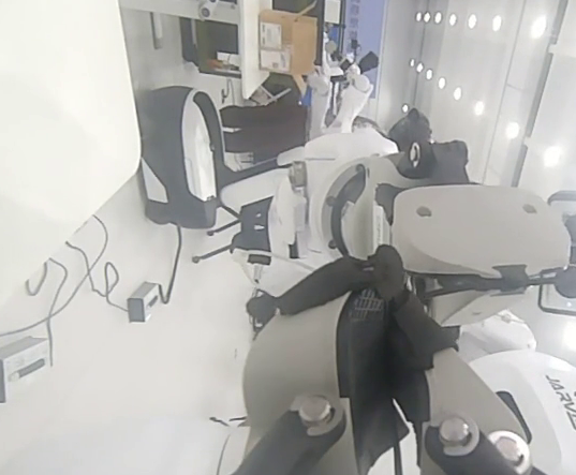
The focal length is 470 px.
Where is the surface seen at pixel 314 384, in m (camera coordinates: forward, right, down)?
(0.117, 0.007, 0.037)

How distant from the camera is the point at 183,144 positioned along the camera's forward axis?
2.564 meters

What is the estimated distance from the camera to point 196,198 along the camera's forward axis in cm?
269.4

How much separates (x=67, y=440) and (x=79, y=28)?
1.581ft

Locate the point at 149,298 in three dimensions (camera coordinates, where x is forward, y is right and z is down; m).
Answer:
(2.792, -0.695, 0.363)

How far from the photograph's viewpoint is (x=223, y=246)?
414.4 cm

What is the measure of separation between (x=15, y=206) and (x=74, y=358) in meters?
1.711

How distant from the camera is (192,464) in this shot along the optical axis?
1.475 ft

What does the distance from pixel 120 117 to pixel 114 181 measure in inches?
3.84

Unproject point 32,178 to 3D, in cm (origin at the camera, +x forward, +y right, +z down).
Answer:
(58.6, -25.0, -5.1)

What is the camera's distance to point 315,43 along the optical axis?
8.043 ft

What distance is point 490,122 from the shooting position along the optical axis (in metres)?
6.217

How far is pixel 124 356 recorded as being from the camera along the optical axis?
8.296 ft

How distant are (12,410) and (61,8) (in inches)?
57.79

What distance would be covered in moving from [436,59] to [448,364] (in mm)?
7515

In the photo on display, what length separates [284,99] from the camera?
3.166 m

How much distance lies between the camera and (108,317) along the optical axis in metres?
2.385
